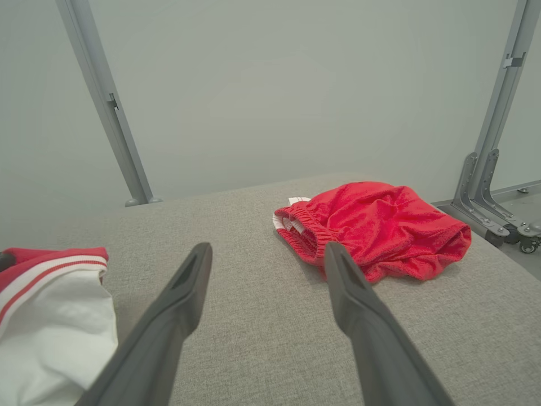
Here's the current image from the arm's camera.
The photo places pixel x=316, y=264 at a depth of 24 centimetres.
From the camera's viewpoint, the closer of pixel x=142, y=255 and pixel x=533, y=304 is pixel x=533, y=304.
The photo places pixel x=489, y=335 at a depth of 20 centimetres.
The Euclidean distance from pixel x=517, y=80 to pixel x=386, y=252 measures 87 centimetres.
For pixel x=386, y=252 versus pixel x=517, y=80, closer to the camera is pixel x=386, y=252.
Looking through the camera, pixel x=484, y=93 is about 79 centimetres away.
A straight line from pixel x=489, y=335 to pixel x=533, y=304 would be 6 centimetres long.
